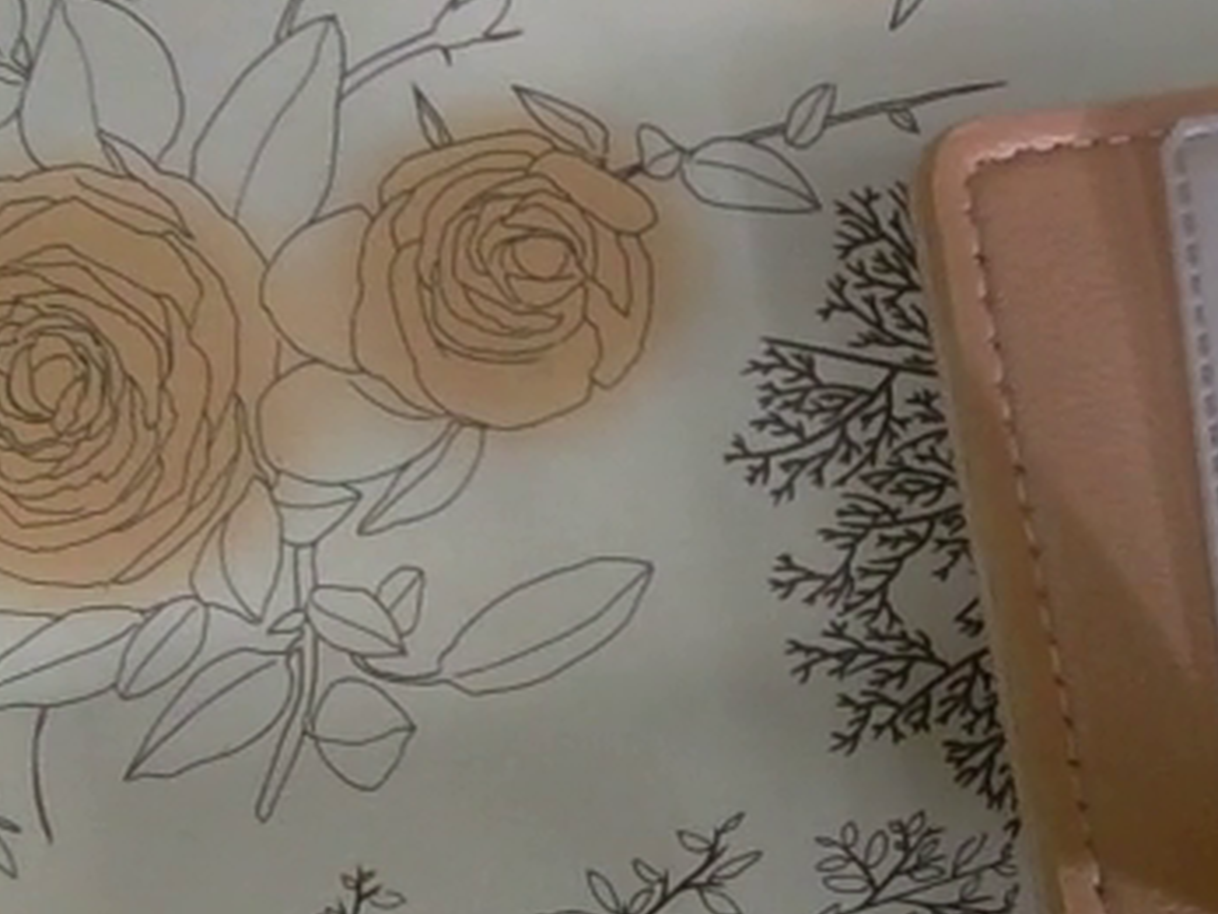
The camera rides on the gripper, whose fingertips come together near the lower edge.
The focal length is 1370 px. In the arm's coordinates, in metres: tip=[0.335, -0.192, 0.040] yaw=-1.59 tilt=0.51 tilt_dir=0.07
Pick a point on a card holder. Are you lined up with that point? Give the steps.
Card holder: pixel (1097, 309)
Where the gripper would land: (664, 802)
Error right in the picture ≈ 0.032 m
Error up in the picture ≈ 0.040 m
Picture right, in the arm's axes = (cos(yaw), sin(yaw)) = (cos(-1.59), sin(-1.59)) = (-0.019, -1.000)
Picture up, in the arm's axes = (-sin(yaw), cos(yaw)) = (1.000, -0.019)
Move = error right × picture right + error up × picture up = 0.032 × (-0.019, -1.000) + 0.040 × (1.000, -0.019) = (0.039, -0.033) m
New position = tip + move = (0.335, -0.192) + (0.039, -0.033) = (0.374, -0.225) m
Distance to move = √(0.039² + (-0.033)²) = 0.051 m
Lined up (within 0.02 m)? 0.051 ≥ 0.02, so no
